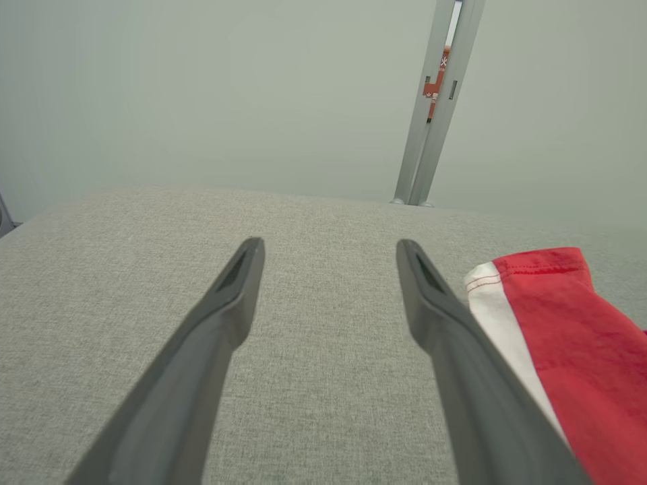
distance from camera to the spot at [9, 351]: 8 inches.
the spot at [46, 369] camera range: 8 inches.
farther of the spot at [506, 321] and the spot at [227, 248]: The spot at [227, 248].
more remote of the spot at [644, 188] and the spot at [134, 244]: The spot at [644, 188].
the spot at [89, 274] depth (from camera): 11 inches.
point-to-point distance the spot at [644, 188]–the spot at [9, 351]: 43 inches.
